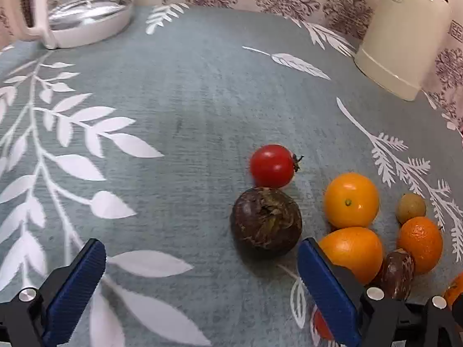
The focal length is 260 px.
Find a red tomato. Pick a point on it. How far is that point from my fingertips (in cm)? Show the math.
Where the fingertips would meet: at (199, 238), depth ≈ 13.1 cm
Red tomato: at (274, 166), depth ≈ 15.3 cm
Ahead = object depth − fingertip depth = 15.3 − 13.1 = 2.2 cm
Right of the fingertips ≈ 4.6 cm
Down from the fingertips ≈ -3.8 cm
Distance = √(ahead² + right² + down²) = √(2.2² + 4.6² + (-3.8)²) = 6.4 cm
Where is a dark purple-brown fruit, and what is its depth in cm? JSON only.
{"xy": [265, 221], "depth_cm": 12.6}
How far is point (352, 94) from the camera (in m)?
0.254
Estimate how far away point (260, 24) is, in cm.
36.0
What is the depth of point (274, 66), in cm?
26.8
